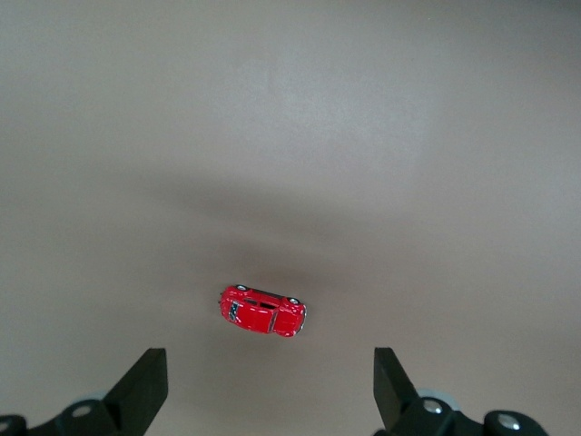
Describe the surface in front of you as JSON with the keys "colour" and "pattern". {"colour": "grey", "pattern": "plain"}
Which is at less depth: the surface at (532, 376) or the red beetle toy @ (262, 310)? The nearer one is the red beetle toy @ (262, 310).
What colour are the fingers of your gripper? The fingers of my gripper are black.
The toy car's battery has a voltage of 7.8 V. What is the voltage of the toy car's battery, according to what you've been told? The toy car's battery has a voltage of 7.8 V.
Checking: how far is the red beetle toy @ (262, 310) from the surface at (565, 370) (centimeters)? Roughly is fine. Roughly 38 cm.
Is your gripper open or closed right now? My gripper is open, with its two fingers spread wide apart.
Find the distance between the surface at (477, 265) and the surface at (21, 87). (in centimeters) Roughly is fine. Estimated: 53 cm.
